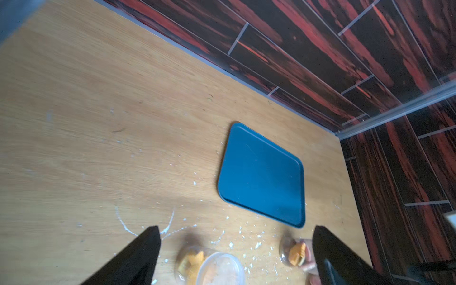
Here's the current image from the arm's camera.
- How far is the flat blue tray near (261, 175) from the end of the gripper fingers? Reply in plain English.
- Right now, the flat blue tray near (261, 175) is 15.0 inches from the gripper tips.
